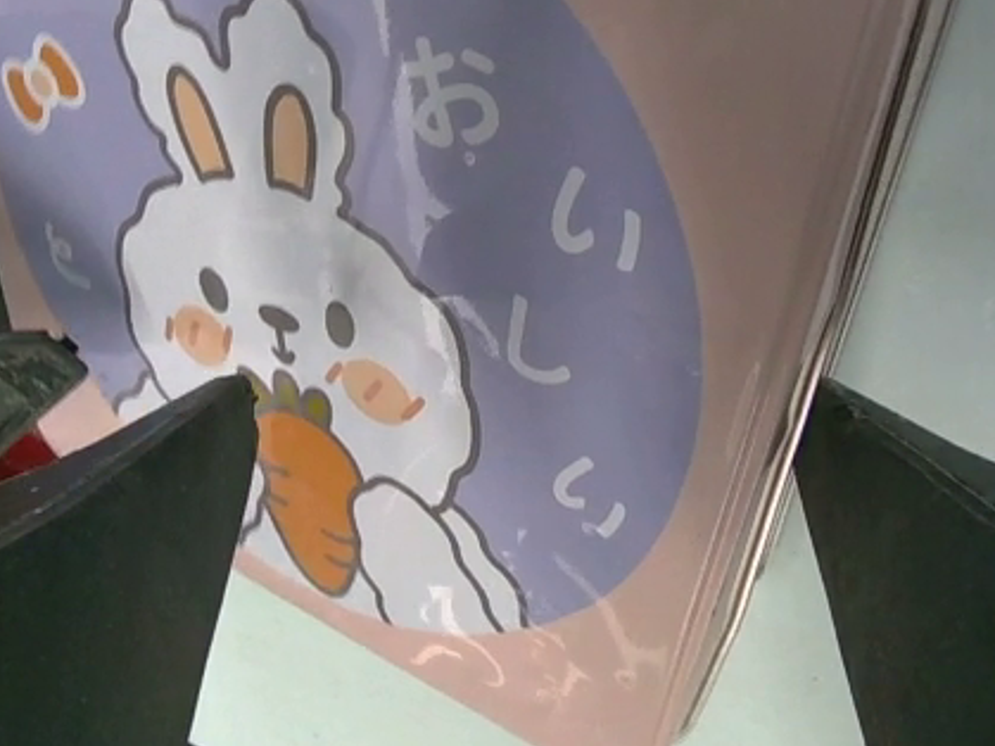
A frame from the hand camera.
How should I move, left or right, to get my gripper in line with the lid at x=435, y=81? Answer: left
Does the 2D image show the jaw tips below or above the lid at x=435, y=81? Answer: below
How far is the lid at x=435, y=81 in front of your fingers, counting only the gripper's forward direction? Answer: about 3.0 centimeters
